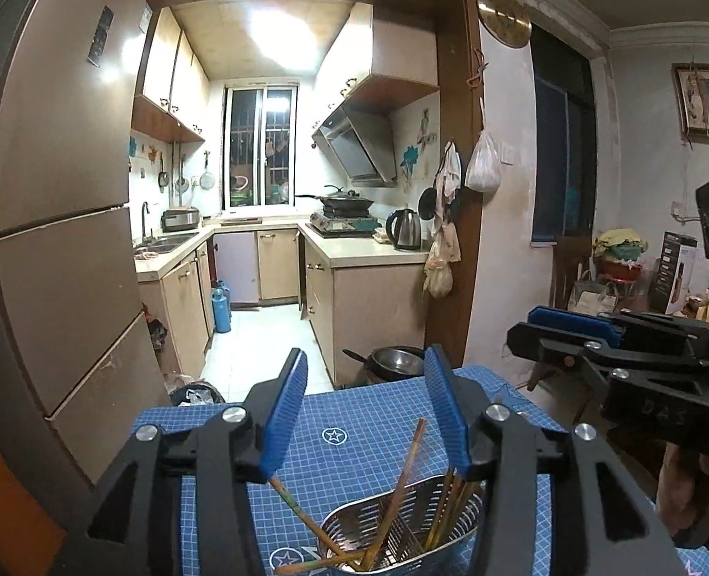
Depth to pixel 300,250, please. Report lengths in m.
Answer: 2.63 m
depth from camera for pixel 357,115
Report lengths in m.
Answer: 1.76 m
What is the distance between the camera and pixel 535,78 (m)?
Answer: 1.14 m
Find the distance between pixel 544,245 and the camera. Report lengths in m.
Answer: 1.38 m
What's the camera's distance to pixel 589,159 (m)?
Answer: 1.47 m
